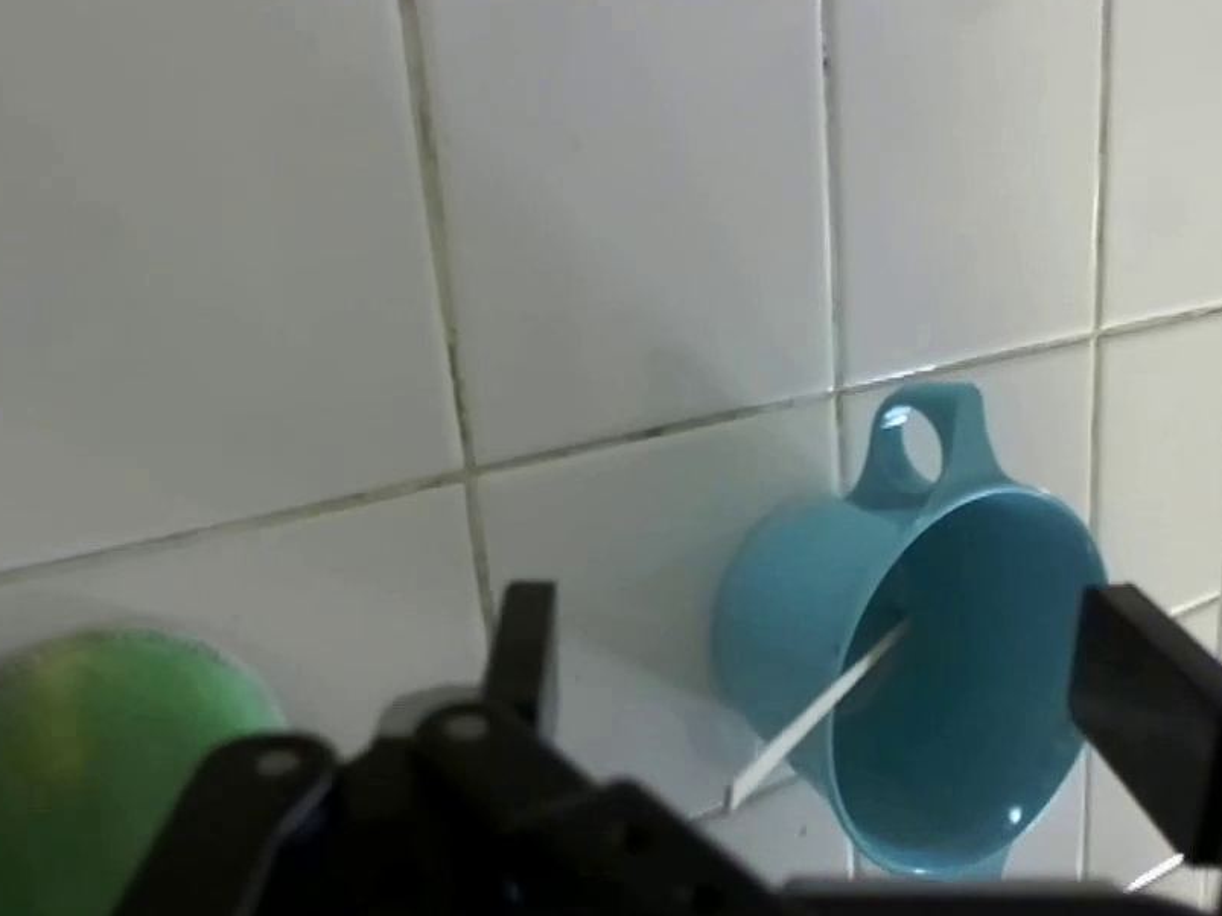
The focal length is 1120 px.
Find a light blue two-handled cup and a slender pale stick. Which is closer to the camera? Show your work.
Light blue two-handled cup: at (939, 753), depth ~ 30.8 cm
Slender pale stick: at (837, 690), depth ~ 24.4 cm
Compare the depths: 24.4 < 30.8
Closer: slender pale stick
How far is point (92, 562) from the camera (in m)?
0.217
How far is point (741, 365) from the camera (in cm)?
28.9
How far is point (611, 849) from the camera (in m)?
0.091
